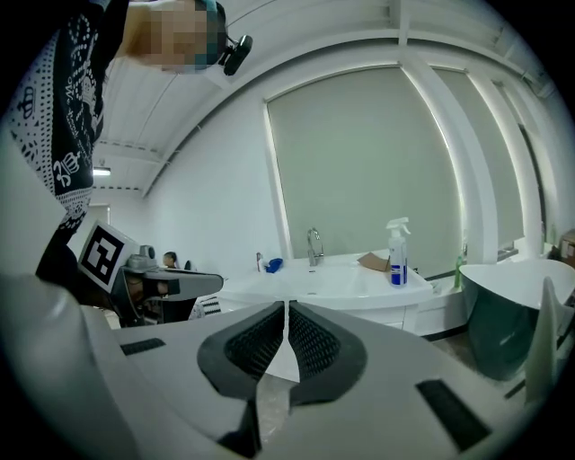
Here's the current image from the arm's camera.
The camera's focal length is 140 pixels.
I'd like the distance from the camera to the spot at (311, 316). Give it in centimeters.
8.4 cm
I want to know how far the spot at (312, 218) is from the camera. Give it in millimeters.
1112 mm
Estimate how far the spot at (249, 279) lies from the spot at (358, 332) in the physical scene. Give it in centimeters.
86.3 cm
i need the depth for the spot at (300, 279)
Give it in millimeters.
736 mm
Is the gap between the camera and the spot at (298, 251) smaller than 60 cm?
No
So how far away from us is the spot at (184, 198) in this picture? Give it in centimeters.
163.9 cm
